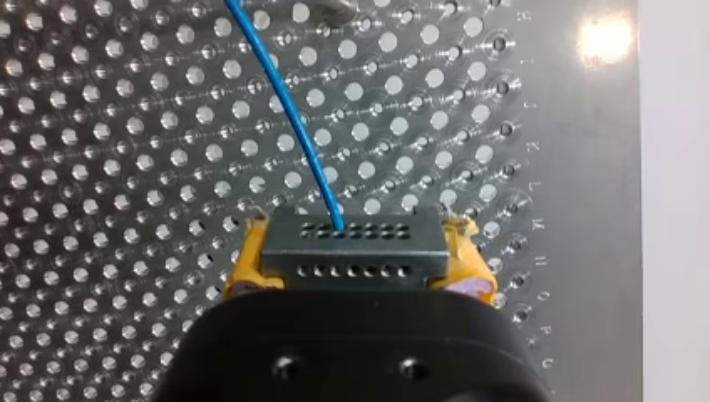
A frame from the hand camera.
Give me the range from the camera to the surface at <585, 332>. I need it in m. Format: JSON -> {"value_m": 0.272}
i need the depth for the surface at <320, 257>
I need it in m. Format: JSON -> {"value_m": 0.129}
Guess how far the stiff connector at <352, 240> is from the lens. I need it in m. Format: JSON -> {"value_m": 0.132}
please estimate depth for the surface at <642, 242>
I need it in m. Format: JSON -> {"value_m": 0.255}
